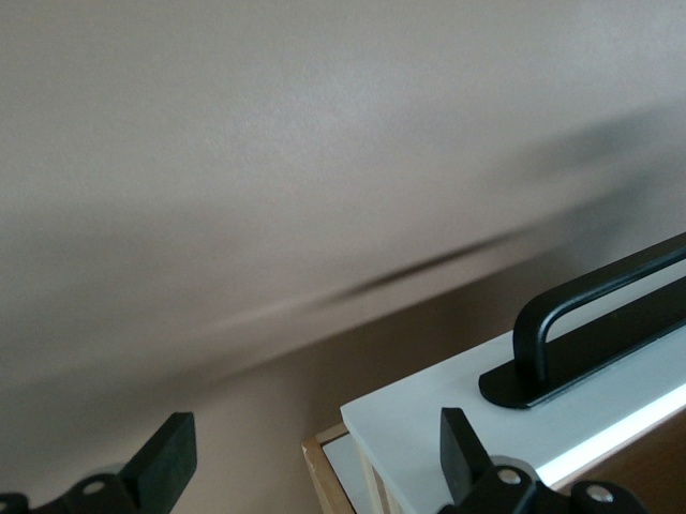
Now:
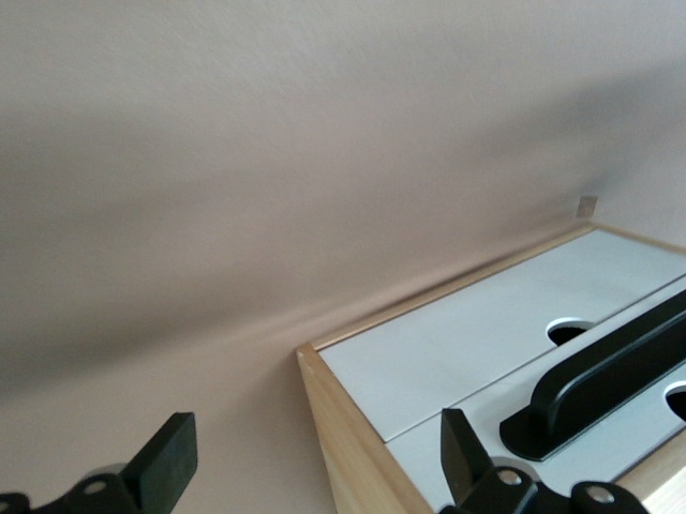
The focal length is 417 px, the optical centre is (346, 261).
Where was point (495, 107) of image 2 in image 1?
[488, 193]
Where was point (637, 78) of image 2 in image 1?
[637, 151]
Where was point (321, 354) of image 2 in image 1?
[324, 449]
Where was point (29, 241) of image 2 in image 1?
[43, 351]
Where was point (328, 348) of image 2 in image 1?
[331, 442]
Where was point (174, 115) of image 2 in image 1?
[173, 230]
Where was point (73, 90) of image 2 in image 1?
[86, 218]
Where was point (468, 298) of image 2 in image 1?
hidden
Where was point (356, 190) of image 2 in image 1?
[352, 283]
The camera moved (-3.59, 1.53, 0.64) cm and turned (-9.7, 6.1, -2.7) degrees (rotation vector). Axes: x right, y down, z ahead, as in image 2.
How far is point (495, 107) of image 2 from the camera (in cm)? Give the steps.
In image 1: (488, 193)
Lens distortion: small
Corrected for the turn = (488, 193) rotated by (9.7, -6.1, 2.7) degrees = (449, 127)
Parallax in x = 449 - 495 = -46 px
Pixels from centre = 449 - 346 = 103 px
Depth = (focal length · move right - pixels from centre · move ahead) / parallax = (417 · (-3.59) - 103 · 0.64) / (-46) = (-1497.03 - 65.92) / (-46) = -1562.95 / (-46) = 34.0 cm
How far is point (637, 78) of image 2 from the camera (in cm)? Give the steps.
In image 1: (637, 151)
Lens distortion: small
Corrected for the turn = (637, 151) rotated by (9.7, -6.1, 2.7) degrees = (596, 95)
Parallax in x = 596 - 637 = -41 px
Pixels from centre = 596 - 346 = 250 px
Depth = (focal length · move right - pixels from centre · move ahead) / parallax = (417 · (-3.59) - 250 · 0.64) / (-41) = (-1497.03 - 160) / (-41) = -1657.03 / (-41) = 40.4 cm
